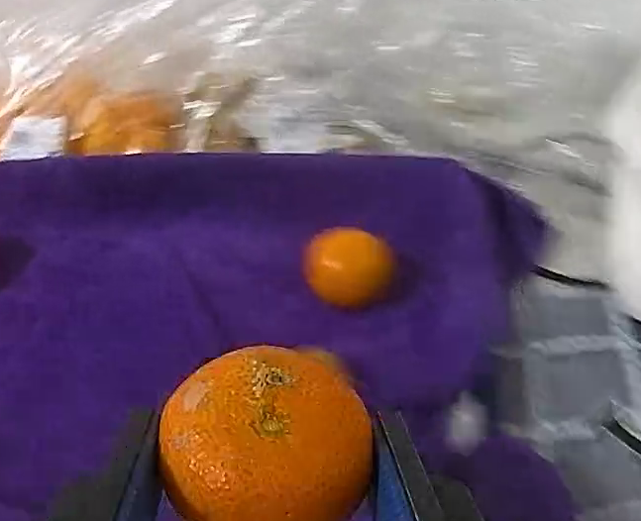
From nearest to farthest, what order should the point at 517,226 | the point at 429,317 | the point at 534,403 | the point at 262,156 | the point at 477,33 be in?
the point at 534,403, the point at 429,317, the point at 517,226, the point at 262,156, the point at 477,33

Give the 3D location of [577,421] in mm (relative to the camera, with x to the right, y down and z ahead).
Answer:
(99, 60, 213)

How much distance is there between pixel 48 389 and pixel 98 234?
10.5cm

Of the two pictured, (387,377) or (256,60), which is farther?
(256,60)

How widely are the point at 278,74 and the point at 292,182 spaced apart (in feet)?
0.29

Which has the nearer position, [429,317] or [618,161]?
[429,317]

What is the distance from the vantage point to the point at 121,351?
0.25 m

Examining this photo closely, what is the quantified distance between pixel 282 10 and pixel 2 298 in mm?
238

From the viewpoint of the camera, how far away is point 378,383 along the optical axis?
8.79 inches

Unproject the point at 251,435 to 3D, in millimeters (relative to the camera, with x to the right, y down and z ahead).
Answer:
(-11, 29, 99)

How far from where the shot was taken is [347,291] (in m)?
0.25

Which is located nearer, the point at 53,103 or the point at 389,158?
the point at 389,158

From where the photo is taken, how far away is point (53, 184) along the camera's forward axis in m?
0.32

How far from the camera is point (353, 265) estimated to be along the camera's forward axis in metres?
0.25

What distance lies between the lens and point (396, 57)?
1.165ft

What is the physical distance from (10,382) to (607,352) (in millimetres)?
254

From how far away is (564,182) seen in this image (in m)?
0.33

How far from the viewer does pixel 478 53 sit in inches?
13.92

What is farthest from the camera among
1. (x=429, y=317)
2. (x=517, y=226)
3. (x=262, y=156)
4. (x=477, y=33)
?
(x=477, y=33)

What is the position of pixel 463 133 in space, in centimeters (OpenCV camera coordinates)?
(8.5, -7.5, 34.9)

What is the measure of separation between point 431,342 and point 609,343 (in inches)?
3.15

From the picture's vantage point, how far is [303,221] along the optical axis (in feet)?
0.98

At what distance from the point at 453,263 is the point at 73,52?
0.30 metres
